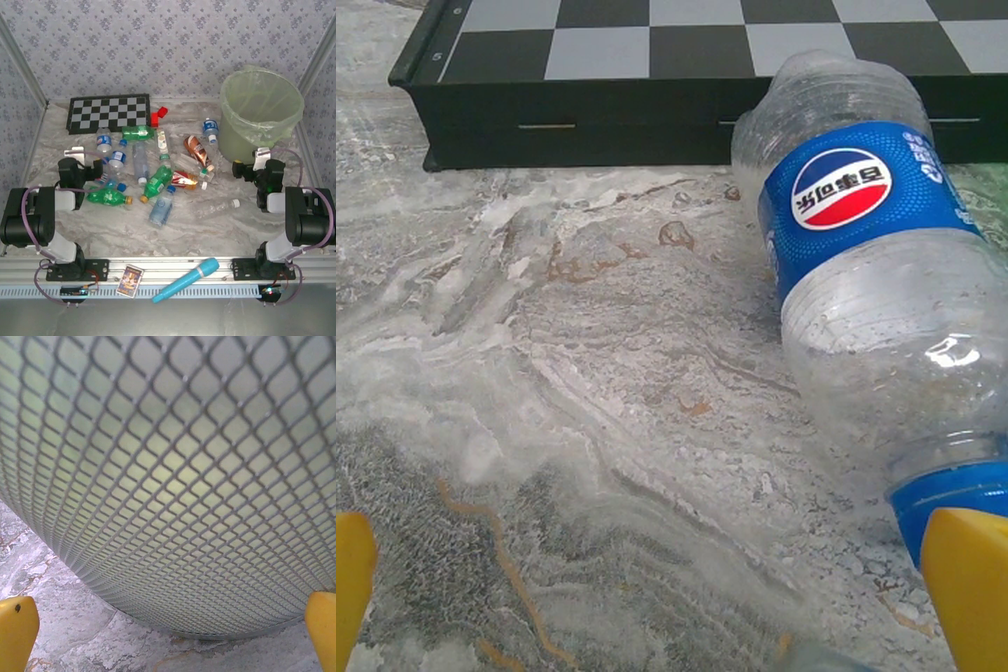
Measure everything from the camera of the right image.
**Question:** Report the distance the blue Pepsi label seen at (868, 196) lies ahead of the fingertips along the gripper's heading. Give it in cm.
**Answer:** 7 cm

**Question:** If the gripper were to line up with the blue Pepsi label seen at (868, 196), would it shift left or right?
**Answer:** right

